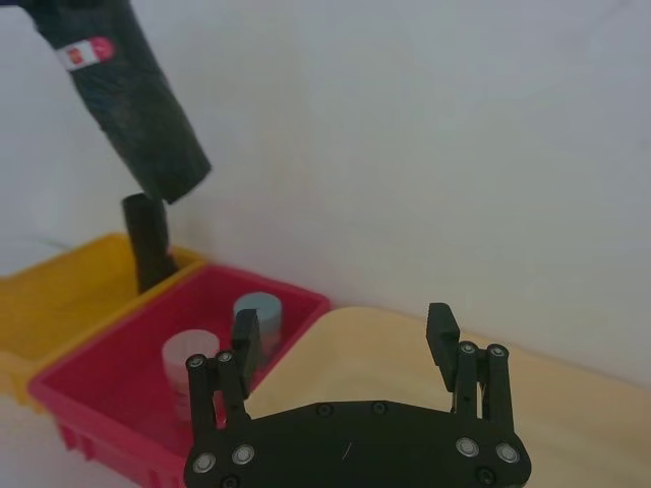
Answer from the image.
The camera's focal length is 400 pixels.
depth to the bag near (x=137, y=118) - 217 millimetres
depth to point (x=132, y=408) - 388 millimetres
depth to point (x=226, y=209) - 510 millimetres
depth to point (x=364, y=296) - 454 millimetres
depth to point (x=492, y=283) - 375 millimetres
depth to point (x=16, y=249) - 666 millimetres
